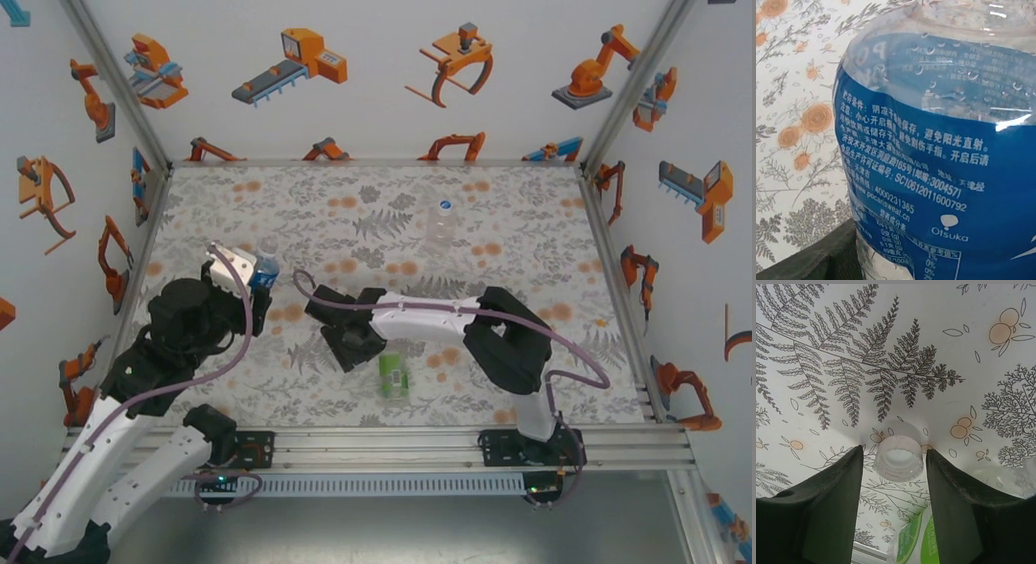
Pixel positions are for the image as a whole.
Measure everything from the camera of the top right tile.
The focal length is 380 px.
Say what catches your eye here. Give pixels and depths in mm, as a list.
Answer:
- blue-label bottle [969, 164]: 70 mm

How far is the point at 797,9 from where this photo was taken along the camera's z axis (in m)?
0.560

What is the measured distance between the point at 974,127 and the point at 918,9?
3.9 centimetres

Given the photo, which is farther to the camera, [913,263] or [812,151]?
[812,151]

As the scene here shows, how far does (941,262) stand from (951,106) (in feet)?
0.120

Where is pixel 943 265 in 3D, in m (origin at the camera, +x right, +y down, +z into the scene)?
(0.011, 0.029, 0.083)

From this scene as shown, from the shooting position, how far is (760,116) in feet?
1.661

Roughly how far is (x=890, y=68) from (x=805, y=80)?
445 millimetres

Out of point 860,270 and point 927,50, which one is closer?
point 927,50

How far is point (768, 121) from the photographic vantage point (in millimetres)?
499

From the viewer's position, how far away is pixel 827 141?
46.1 centimetres

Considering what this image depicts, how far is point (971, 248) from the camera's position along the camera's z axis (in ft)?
0.259

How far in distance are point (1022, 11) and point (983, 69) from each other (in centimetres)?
2.0

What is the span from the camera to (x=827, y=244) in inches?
4.41

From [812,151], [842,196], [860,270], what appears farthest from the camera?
[812,151]

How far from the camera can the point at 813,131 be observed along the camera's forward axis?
1.551ft

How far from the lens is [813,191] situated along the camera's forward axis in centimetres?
44.1

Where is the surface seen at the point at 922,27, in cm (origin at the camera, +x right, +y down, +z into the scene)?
(0.6, -2.6, 8.9)
